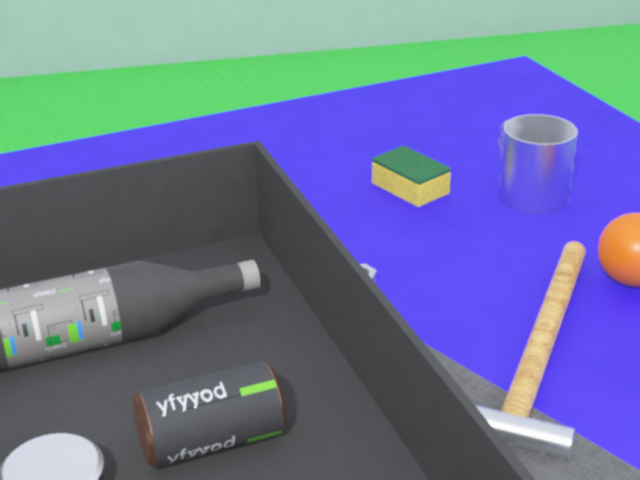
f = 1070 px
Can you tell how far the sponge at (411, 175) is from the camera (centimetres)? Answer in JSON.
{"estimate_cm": 131.2}
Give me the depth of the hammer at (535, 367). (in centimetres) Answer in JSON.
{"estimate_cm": 99.8}
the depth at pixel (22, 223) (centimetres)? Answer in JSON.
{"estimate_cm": 114.3}
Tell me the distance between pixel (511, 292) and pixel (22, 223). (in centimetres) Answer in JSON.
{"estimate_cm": 53.2}
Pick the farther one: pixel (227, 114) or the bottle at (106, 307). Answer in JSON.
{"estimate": "pixel (227, 114)"}
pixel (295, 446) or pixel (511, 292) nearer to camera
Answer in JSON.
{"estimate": "pixel (295, 446)"}
